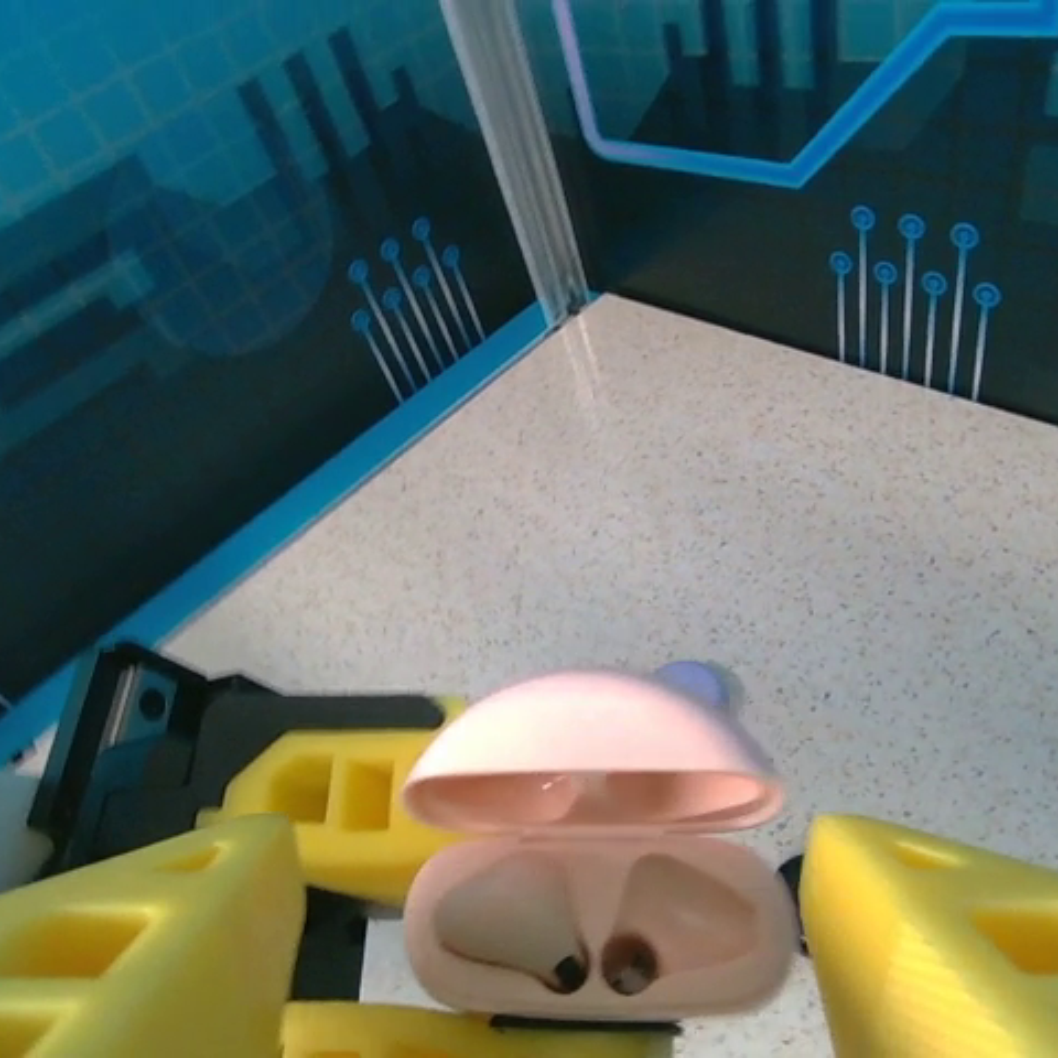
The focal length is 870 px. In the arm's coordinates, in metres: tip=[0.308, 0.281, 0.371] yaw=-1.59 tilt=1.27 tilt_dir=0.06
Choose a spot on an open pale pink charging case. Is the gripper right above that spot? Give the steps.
Open pale pink charging case: at (602, 904)
Where the gripper would land: (584, 915)
Offset right in the picture ≈ 0.003 m
Offset up in the picture ≈ 0.001 m
Picture right, in the arm's axes = (cos(yaw), sin(yaw)) = (cos(-1.59), sin(-1.59)) = (-0.019, -1.000)
Picture up, in the arm's axes = (-sin(yaw), cos(yaw)) = (1.000, -0.019)
Move = offset right * picture right + offset up * picture up = 0.003 * (-0.019, -1.000) + 0.001 * (1.000, -0.019) = (0.001, -0.003) m
New position = tip + move = (0.308, 0.281) + (0.001, -0.003) = (0.309, 0.278) m
Length of the move = sqrt(0.001^2 + (-0.003)^2) = 0.003 m
Lined up (within 0.02 m)? 0.003 < 0.02, so yes
